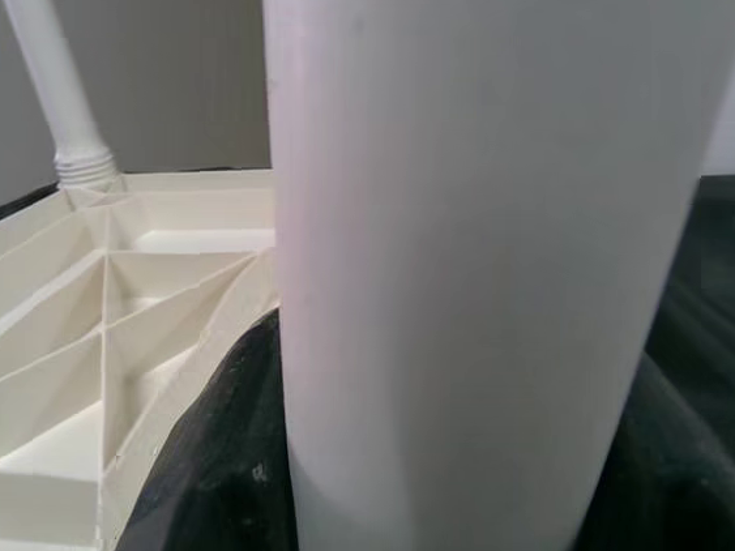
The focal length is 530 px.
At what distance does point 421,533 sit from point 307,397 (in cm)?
1.9

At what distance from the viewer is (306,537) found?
6.3cm

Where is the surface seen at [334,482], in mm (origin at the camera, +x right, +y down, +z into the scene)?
(-4, 22, 58)

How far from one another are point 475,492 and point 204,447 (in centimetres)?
2.9

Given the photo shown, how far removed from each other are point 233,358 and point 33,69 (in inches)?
16.95

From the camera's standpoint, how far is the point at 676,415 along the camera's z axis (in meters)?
0.059

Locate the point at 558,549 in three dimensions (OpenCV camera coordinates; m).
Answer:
(0.022, 0.031, 0.060)

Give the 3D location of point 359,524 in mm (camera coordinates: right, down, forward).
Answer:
(-1, 27, 59)

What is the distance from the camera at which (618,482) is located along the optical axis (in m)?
0.058

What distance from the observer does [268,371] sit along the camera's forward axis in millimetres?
67

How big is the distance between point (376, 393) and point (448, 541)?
0.062 ft

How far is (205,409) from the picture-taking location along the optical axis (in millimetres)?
64

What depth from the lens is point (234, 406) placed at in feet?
0.205

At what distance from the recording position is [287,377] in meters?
0.061

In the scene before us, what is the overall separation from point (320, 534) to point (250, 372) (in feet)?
0.068

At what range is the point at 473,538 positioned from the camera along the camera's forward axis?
0.188 ft

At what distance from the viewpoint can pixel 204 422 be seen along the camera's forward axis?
0.203 feet
